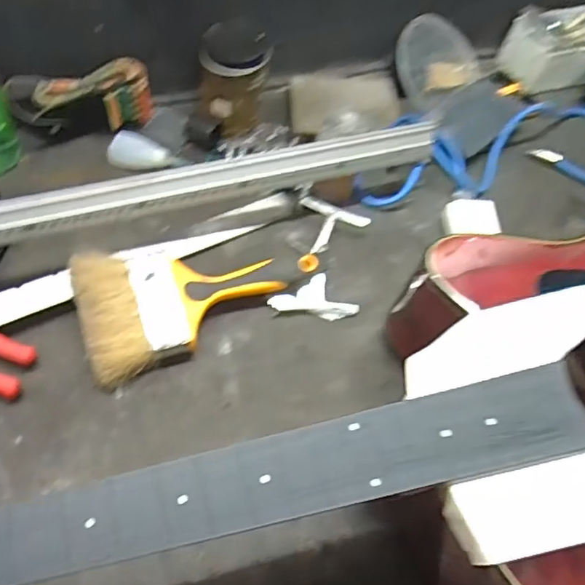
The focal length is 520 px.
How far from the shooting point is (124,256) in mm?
469

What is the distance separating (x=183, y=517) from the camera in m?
0.28

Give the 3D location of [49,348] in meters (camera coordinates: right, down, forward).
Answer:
(-0.220, 0.050, 0.442)

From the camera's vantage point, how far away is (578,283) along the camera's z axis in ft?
1.38

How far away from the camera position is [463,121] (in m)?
0.65

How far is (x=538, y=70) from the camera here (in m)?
0.73

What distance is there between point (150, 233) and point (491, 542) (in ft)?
1.31

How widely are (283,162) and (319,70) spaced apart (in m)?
0.21

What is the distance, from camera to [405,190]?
0.59 meters

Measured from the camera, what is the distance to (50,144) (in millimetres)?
598

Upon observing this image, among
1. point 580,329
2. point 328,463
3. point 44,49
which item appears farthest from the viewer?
point 44,49

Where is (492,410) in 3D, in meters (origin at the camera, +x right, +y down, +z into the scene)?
(0.121, 0.076, 0.348)

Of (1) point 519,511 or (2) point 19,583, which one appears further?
(1) point 519,511

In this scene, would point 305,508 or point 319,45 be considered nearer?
point 305,508

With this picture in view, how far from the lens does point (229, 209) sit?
0.56 meters

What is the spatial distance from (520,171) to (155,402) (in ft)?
1.56

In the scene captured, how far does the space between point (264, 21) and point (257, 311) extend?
330mm

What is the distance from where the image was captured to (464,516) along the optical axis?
31.4cm

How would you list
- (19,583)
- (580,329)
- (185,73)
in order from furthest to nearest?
(185,73), (580,329), (19,583)

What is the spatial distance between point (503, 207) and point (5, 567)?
581mm

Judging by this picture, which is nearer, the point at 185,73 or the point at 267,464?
the point at 267,464

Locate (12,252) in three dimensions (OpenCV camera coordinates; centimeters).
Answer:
(-27.5, -4.0, 48.4)

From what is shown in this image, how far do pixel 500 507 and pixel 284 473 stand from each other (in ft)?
0.42
